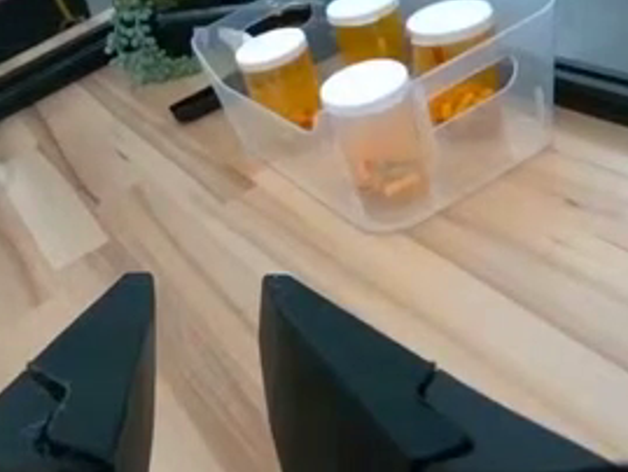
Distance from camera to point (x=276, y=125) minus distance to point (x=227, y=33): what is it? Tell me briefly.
Just about -6.7 cm.
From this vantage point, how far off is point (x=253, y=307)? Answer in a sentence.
It's roughly 39.4 cm from the lens.
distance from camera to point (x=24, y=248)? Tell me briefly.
Maybe 49.8 cm.
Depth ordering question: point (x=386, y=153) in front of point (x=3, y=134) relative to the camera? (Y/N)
Y
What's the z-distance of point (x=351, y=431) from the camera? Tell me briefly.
Close to 7.7 cm.
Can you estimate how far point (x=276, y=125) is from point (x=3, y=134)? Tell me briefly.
Estimated: 35.8 cm.
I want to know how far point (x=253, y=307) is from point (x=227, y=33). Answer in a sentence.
They're about 21.1 cm apart.
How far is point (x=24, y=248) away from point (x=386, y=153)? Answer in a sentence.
The distance is about 26.0 cm.
